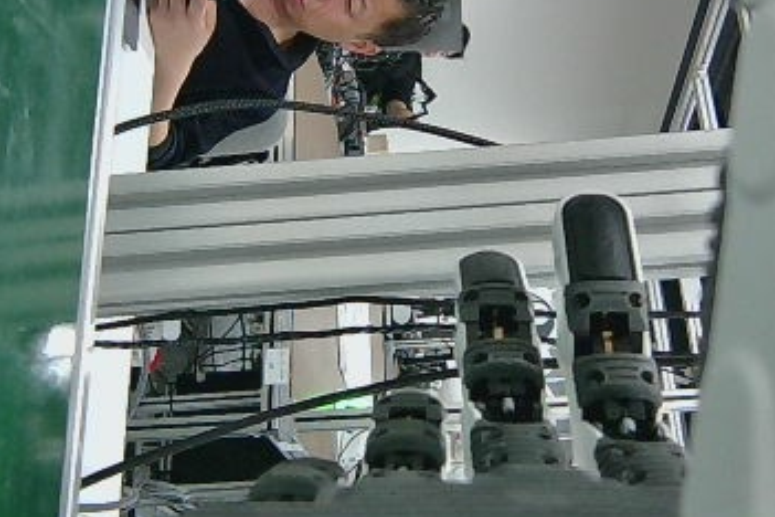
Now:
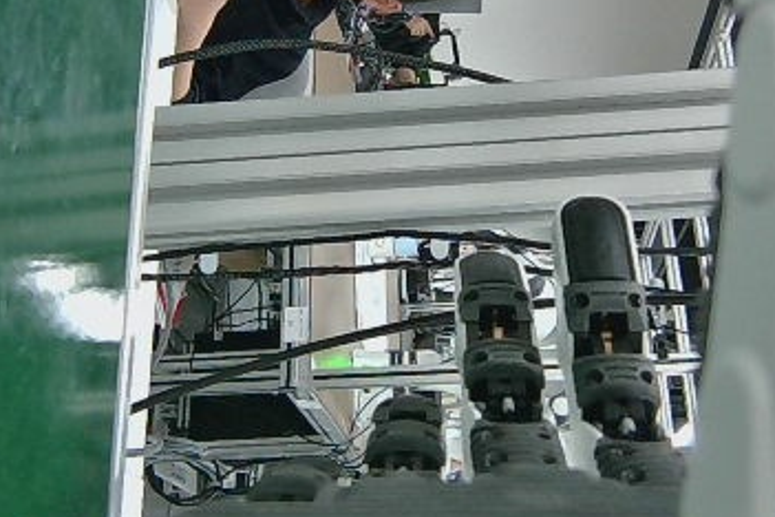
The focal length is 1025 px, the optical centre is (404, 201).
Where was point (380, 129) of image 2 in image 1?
[351, 194]
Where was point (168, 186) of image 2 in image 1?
[141, 253]
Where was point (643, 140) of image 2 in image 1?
hidden
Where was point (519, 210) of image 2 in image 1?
hidden
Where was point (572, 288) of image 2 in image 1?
on the gripper
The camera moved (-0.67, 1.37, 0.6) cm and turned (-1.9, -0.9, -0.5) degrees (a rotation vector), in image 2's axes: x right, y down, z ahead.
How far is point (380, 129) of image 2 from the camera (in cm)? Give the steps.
Match in image 1: (351, 194)
Lens distortion: small
Corrected for the turn = (351, 194) rotated by (1.9, 0.9, 0.5) degrees = (367, 160)
Disparity in y = 160 - 129 = 31 px
Pixels from centre = 160 - 201 = -41 px
Depth = (focal length × move down - pixels from centre × move ahead) / disparity = (1025 × 1.37 - (-41) × 0.6) / 31 = (1404.25 - (-24.6)) / 31 = 1428.85 / 31 = 46.1 cm
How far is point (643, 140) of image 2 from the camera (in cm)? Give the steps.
Match in image 1: hidden, so can't triangulate
Depth by eye ≈ 46.1 cm
